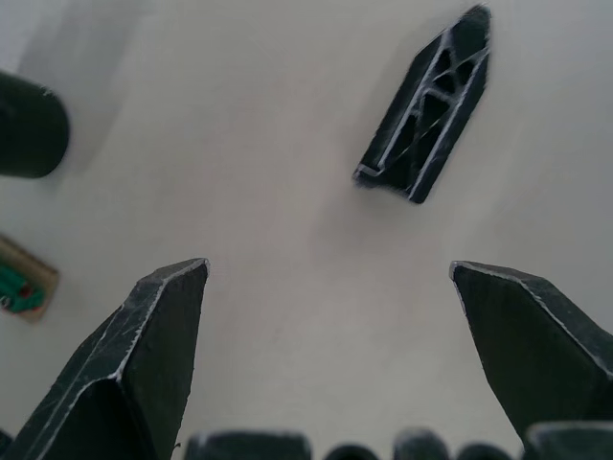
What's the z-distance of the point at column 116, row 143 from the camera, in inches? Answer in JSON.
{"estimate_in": 7.0}
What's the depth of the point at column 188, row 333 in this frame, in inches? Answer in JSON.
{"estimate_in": 3.4}
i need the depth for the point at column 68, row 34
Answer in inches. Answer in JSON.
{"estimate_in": 7.1}
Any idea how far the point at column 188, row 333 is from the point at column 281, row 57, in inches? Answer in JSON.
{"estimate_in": 4.7}
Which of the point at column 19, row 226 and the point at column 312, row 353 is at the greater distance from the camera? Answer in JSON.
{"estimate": "point at column 19, row 226"}
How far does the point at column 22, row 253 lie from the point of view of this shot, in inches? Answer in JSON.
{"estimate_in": 7.4}
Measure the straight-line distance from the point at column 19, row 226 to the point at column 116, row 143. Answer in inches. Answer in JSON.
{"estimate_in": 2.8}
